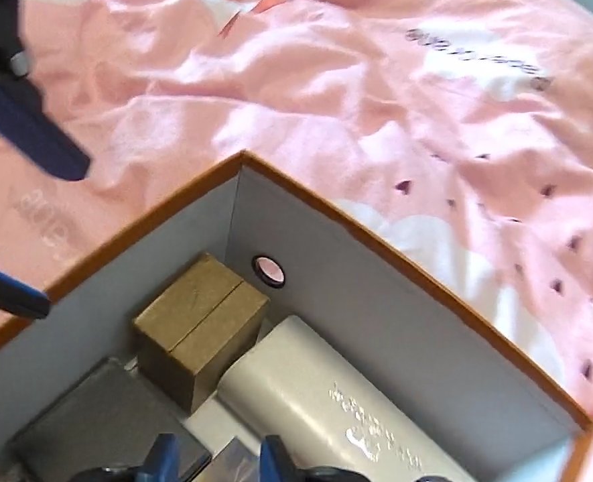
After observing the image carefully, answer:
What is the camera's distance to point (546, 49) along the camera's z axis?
0.582 meters

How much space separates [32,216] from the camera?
30.2 cm

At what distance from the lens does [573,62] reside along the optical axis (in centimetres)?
58.0

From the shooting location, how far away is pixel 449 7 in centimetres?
63.7

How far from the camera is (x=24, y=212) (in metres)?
0.303

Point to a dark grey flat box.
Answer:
(103, 418)
